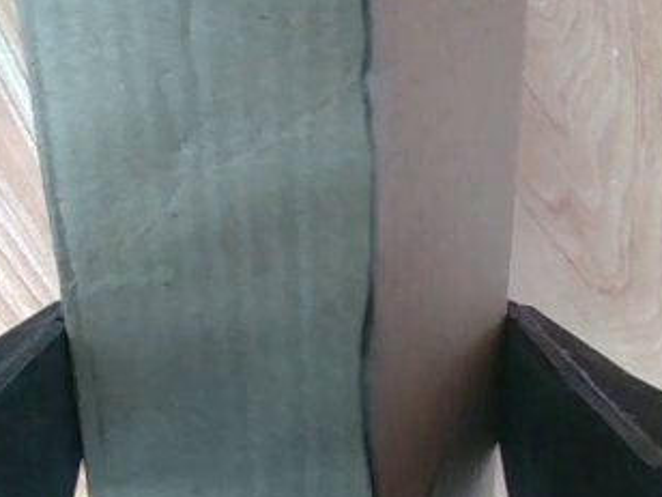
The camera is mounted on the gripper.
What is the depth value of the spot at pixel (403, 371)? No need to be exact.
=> 11 cm.
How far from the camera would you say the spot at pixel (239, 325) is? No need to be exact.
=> 11 cm.
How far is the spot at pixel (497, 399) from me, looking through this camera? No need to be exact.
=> 14 cm.
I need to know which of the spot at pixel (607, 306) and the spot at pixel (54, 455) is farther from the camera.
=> The spot at pixel (607, 306).
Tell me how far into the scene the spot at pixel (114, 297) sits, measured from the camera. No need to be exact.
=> 11 cm.
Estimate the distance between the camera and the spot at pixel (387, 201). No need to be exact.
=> 10 cm.
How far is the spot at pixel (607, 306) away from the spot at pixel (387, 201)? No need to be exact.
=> 16 cm.
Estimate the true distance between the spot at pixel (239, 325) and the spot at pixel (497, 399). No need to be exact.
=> 5 cm.
